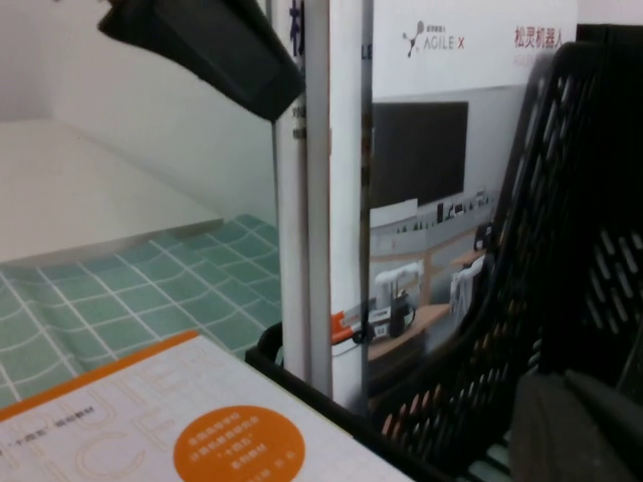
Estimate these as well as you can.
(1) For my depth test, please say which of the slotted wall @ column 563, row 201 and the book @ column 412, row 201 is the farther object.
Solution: The slotted wall.
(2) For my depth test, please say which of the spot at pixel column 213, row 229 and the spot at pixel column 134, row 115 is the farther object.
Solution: The spot at pixel column 134, row 115.
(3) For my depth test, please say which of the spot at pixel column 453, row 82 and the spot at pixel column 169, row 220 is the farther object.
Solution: The spot at pixel column 169, row 220.
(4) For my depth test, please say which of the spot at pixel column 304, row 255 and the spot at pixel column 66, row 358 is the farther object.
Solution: The spot at pixel column 66, row 358.
